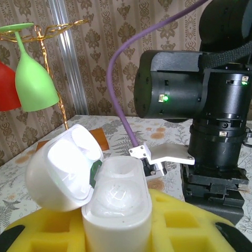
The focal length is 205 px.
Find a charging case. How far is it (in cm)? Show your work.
Position in the image: (117, 205)
Edges: (47, 143), (148, 237)
Size in the image = √((148 - 47)² + (237 - 143)²) = 138 px
Real size ≈ 4.2 cm
Distance = focal length × real size / size in the image = 205 × 4.2 / 138 = 6.2 cm
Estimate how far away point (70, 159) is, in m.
0.071
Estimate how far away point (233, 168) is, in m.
0.223
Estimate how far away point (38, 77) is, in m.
0.426
